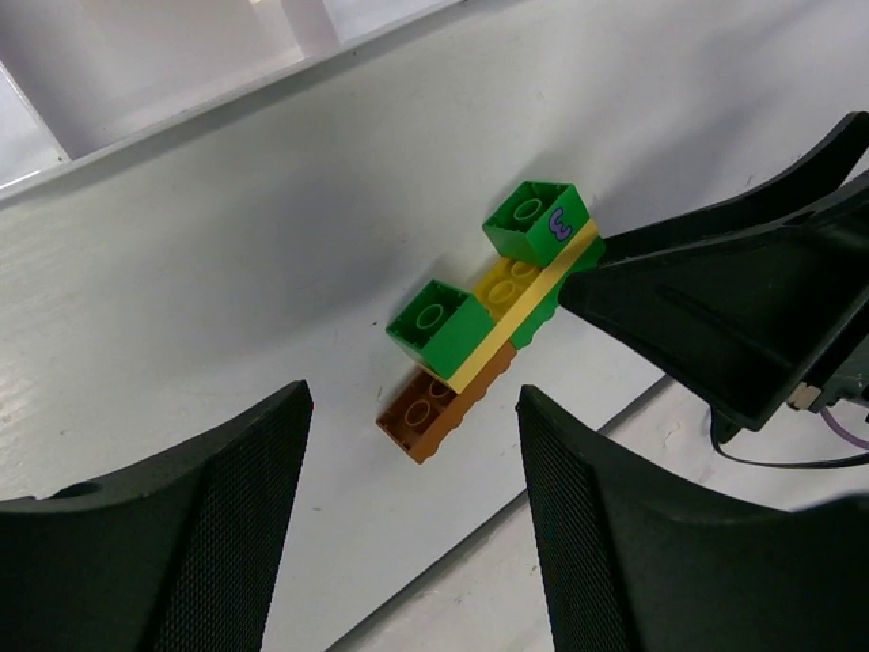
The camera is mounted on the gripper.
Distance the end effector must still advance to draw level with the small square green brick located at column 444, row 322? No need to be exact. About 5 centimeters.
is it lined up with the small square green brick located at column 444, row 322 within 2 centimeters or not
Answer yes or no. No.
